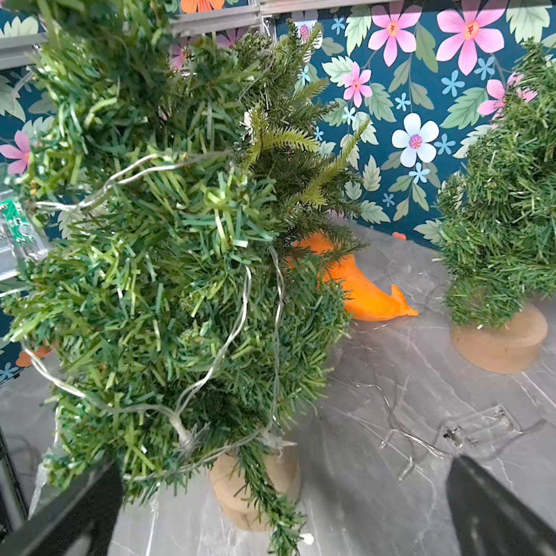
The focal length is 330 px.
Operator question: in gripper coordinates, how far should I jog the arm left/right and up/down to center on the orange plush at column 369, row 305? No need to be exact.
right by 6 inches, down by 6 inches
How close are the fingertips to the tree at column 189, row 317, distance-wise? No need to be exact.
3 inches
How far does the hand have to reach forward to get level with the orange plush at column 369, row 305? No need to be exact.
15 inches
